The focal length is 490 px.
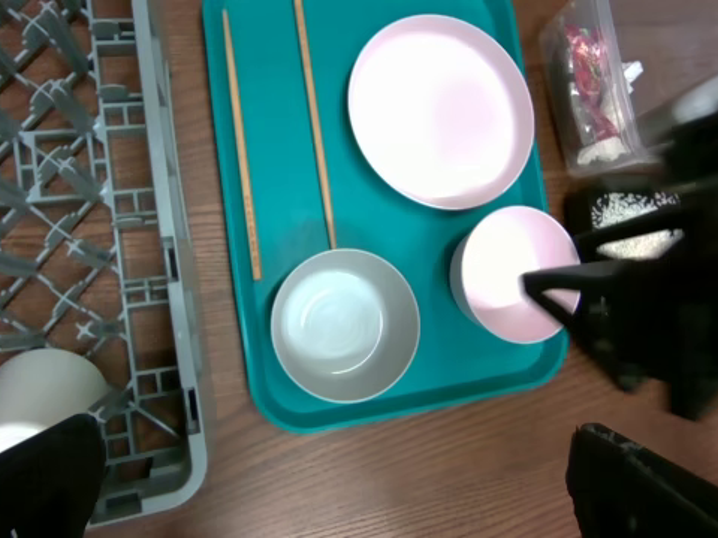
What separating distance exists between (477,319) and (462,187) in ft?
0.415

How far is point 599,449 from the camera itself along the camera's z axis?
88mm

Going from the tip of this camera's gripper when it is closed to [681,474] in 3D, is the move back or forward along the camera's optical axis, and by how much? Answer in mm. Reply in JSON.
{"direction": "back", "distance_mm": 22}

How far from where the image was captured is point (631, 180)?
0.510 m

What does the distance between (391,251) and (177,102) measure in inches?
8.91

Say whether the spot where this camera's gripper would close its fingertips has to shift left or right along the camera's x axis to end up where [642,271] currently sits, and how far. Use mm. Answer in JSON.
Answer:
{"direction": "right", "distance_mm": 141}

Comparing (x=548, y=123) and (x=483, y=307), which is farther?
(x=548, y=123)

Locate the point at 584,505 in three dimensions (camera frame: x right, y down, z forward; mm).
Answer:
(42, 44, 92)

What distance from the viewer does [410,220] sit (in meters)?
0.452

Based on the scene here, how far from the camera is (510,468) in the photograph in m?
0.460

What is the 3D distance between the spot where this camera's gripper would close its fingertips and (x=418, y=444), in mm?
369

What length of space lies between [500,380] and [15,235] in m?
0.429

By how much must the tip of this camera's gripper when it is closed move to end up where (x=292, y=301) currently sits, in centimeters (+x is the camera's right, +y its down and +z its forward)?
(-5.1, -0.7, 30.9)

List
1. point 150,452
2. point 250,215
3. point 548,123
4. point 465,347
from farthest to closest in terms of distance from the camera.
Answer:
point 548,123 > point 465,347 > point 250,215 > point 150,452

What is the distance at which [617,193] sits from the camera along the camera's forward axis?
0.515 meters

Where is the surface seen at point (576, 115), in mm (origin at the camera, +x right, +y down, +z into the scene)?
(210, -148, 477)

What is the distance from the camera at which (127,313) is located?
367 millimetres

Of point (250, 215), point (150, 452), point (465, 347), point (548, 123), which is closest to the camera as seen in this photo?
point (150, 452)

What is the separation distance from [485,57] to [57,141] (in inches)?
15.28

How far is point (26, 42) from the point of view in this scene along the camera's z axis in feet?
1.177

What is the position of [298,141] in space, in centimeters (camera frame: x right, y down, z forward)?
(-5.4, -11.3, 42.9)

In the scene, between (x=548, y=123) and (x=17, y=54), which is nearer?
(x=17, y=54)

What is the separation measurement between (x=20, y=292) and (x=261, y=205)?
19.6 centimetres

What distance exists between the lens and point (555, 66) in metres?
0.495

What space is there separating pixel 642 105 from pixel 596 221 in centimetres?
16.2

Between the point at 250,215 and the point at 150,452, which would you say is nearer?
the point at 150,452

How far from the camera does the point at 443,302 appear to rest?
0.454m
